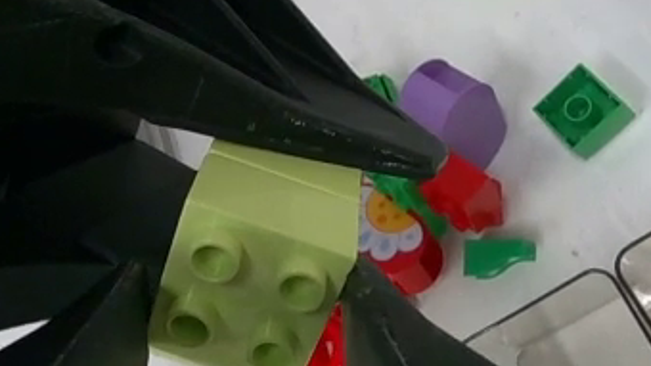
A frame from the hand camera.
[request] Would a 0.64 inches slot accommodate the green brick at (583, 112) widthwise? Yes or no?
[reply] No.
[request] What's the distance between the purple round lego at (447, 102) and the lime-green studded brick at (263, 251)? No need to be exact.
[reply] roughly 10 inches
